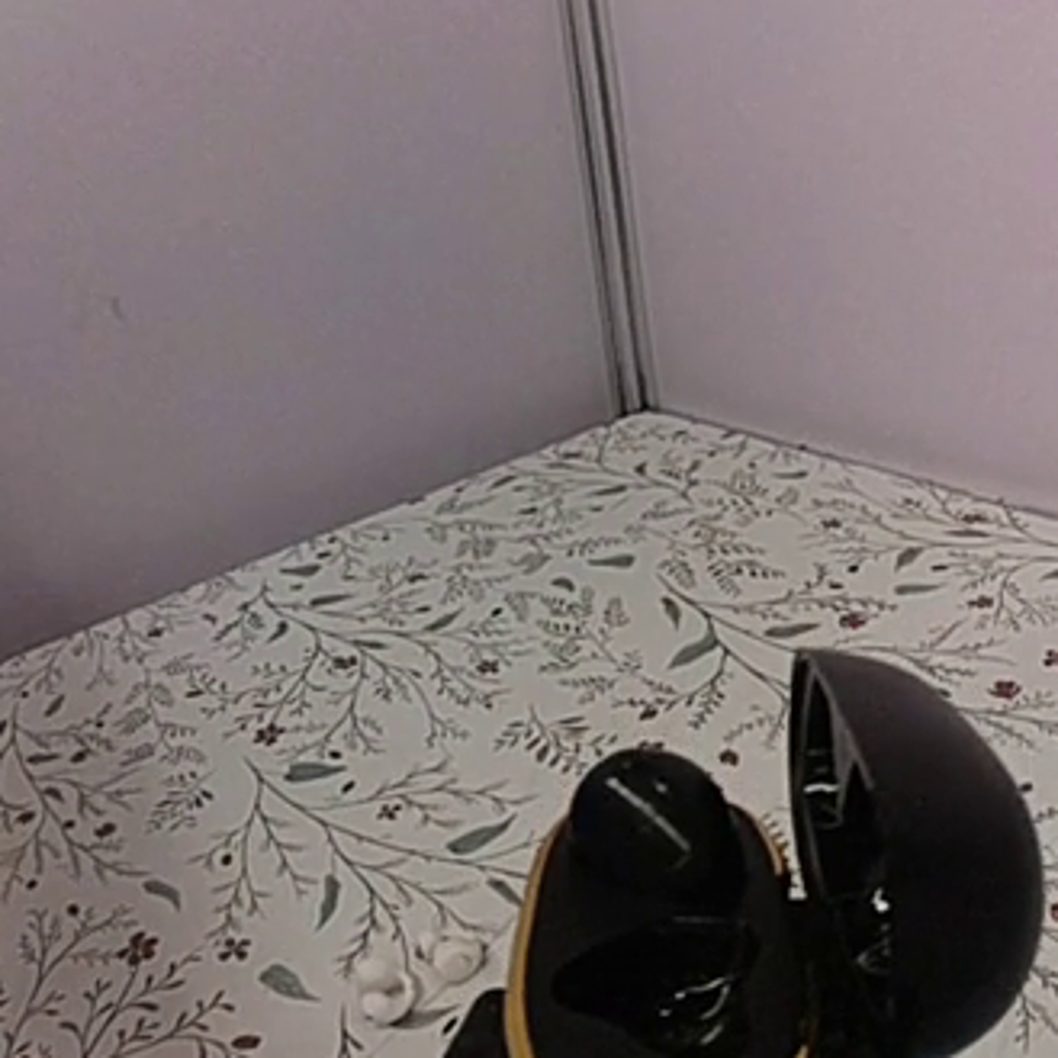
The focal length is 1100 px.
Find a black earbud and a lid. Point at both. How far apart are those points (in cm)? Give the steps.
Black earbud: at (654, 828), depth ~ 9.1 cm
Lid: at (911, 815), depth ~ 8.4 cm
Gap across the image ~ 2.1 cm
Depth gap = 9.1 - 8.4 = 0.7 cm
Distance = sqrt(gap across the image**2 + depth gap**2) = sqrt(2.1**2 + 0.7**2) = 2.2 cm
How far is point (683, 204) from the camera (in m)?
0.896
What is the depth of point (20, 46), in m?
0.634
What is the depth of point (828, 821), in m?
0.096
